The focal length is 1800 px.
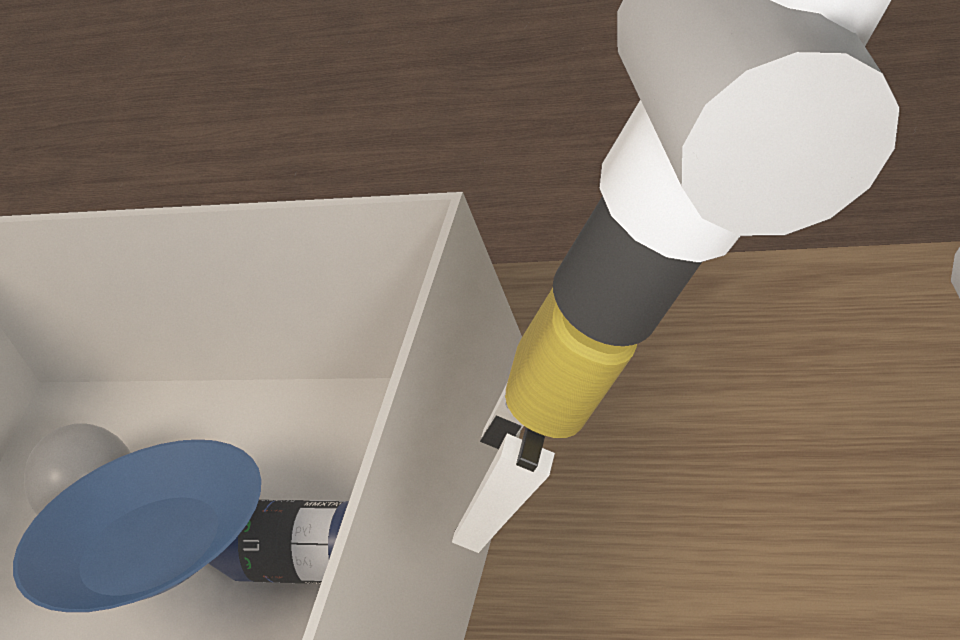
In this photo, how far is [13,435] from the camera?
51.83 inches

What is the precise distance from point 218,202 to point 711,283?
173.2cm

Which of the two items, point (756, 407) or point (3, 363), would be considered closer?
point (756, 407)

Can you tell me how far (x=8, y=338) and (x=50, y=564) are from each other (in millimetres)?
253

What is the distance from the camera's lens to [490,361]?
1130 mm

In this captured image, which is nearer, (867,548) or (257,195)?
(867,548)

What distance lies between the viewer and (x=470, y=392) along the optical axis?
1098 mm

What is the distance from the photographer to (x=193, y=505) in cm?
114.2

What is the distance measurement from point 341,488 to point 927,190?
4.708 feet

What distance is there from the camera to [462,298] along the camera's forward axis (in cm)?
108.9

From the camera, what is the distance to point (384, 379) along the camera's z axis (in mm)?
1244

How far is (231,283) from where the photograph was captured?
1204 mm

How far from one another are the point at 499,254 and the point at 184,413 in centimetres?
132.4

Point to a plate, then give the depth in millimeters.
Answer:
(137, 526), 1140 millimeters

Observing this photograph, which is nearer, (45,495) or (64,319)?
(45,495)

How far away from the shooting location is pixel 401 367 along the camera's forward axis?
1.006m

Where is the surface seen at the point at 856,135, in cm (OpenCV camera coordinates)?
(13.1, -6.4, 62.5)

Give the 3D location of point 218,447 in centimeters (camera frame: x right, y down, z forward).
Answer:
(-16.8, 8.2, 115.6)
